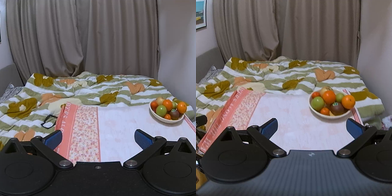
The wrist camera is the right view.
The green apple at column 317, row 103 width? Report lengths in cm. 5.3 centimetres.
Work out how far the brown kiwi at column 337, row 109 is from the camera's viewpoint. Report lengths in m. 0.442 metres.
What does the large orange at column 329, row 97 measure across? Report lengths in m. 0.053 metres.
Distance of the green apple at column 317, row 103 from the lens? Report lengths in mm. 444 millimetres.
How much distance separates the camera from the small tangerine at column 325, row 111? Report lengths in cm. 44.0 centimetres.
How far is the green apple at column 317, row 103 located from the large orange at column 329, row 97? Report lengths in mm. 55 millimetres.
